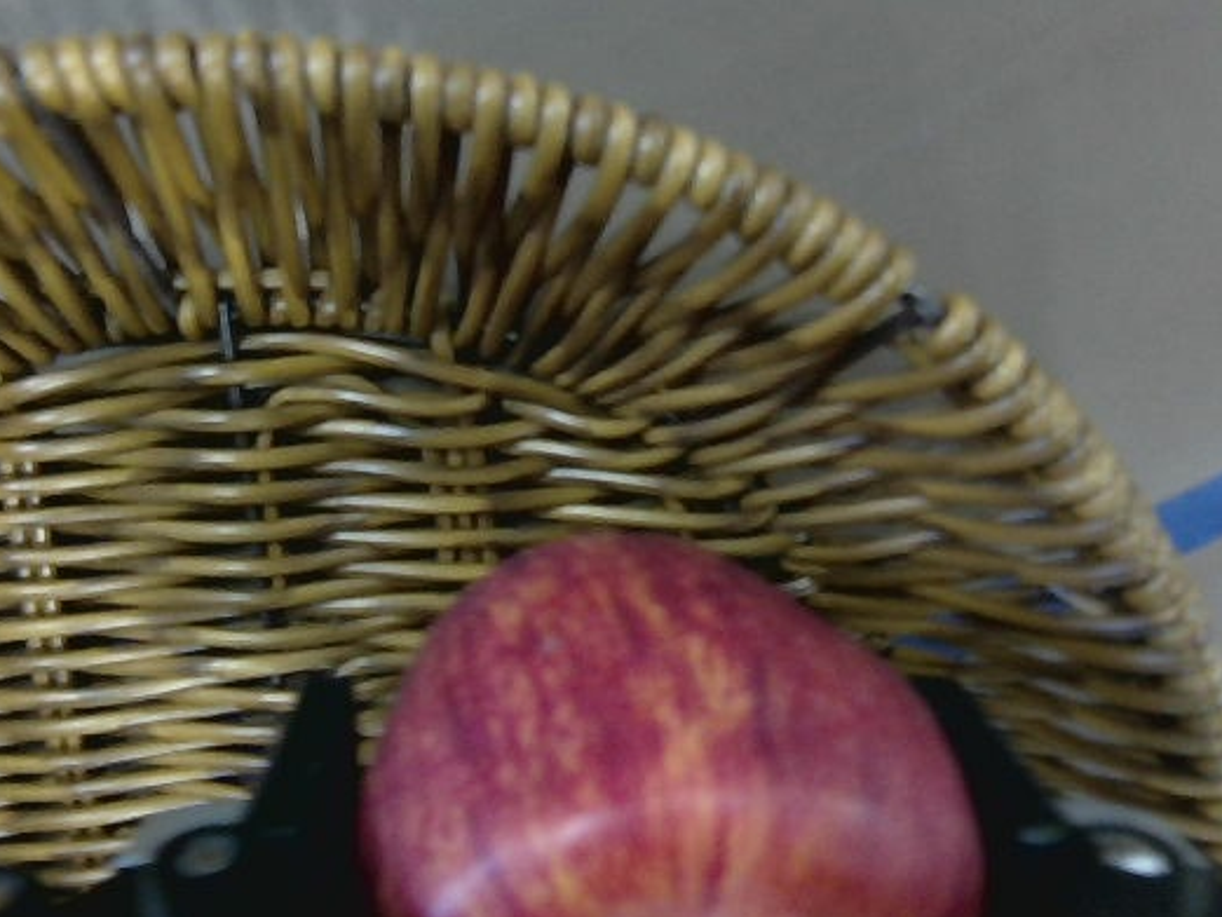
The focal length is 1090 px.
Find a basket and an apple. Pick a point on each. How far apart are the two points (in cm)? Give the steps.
Basket: pixel (188, 355), depth ≈ 13.9 cm
Apple: pixel (632, 742), depth ≈ 9.4 cm
Gap across the image ≈ 6.2 cm
Depth gap = 13.9 - 9.4 = 4.5 cm
Total distance = √(gap across the image² + depth gap²) = √(6.2² + 4.5²) = 7.7 cm
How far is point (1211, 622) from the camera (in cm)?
16.7
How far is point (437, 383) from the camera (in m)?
0.143
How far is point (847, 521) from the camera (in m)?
0.142
